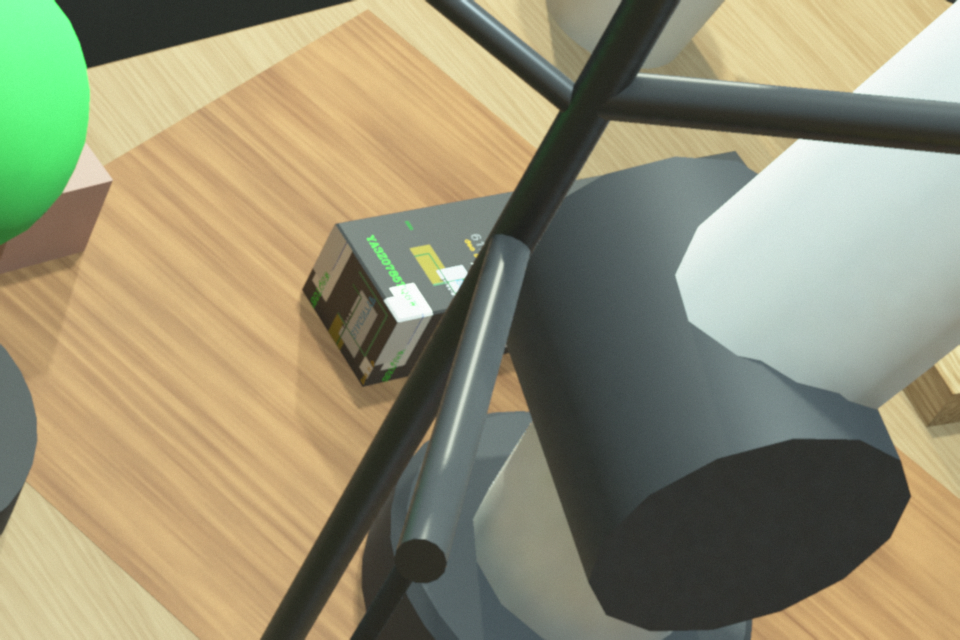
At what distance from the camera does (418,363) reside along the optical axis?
1.706 ft

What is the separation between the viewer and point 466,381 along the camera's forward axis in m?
0.436

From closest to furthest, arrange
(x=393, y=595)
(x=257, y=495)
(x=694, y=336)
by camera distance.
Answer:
(x=393, y=595), (x=694, y=336), (x=257, y=495)

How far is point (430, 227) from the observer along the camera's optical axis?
875 mm

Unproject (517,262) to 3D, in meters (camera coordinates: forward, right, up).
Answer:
(0.481, 0.007, 0.011)

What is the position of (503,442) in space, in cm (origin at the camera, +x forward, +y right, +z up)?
(82.3, 0.8, -4.0)

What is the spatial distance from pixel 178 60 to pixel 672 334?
0.309m

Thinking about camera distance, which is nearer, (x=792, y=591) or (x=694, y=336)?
(x=694, y=336)

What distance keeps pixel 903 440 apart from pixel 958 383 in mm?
30

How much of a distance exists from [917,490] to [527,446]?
23.2 cm

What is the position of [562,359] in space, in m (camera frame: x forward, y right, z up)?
(0.721, 0.024, -0.011)

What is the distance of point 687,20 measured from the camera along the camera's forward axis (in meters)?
1.023

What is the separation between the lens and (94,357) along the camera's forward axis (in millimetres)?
827

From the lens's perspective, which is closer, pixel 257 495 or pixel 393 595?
pixel 393 595

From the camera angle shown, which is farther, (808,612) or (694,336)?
(808,612)

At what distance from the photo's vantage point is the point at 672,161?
737 millimetres

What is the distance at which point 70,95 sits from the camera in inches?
19.60

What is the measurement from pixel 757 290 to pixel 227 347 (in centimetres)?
23.1

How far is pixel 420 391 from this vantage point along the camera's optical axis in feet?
1.710

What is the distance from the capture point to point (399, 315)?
2.758 ft

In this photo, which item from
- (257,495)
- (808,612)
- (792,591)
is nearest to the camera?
(792,591)

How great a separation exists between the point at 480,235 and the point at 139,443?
0.150m

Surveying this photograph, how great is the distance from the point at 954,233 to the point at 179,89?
36.3 cm
